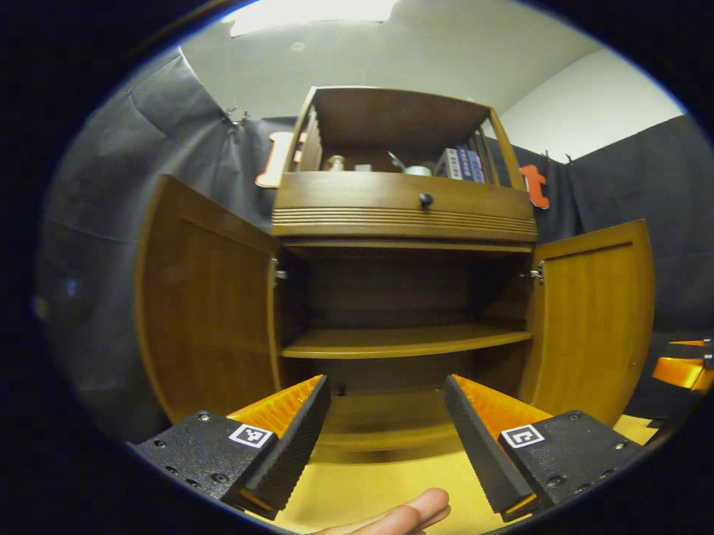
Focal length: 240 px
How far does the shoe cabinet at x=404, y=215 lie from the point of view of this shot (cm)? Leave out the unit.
41.1
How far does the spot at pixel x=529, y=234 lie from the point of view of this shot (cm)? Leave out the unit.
40.7
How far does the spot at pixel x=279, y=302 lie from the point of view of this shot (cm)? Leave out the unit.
41.0
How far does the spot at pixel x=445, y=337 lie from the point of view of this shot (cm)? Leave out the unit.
48.7
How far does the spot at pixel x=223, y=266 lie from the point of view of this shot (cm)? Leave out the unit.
25.6
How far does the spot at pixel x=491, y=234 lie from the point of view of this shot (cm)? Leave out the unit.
40.6
